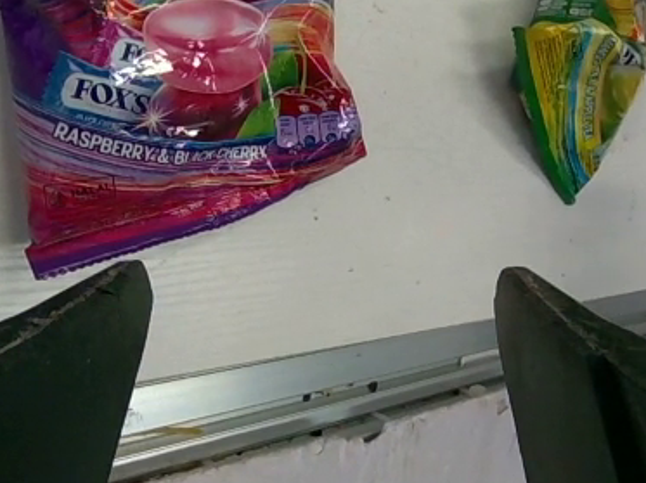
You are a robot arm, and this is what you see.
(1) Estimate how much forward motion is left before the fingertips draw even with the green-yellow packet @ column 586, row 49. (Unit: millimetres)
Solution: about 180 mm
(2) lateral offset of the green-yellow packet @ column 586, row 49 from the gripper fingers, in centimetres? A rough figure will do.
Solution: 12 cm right
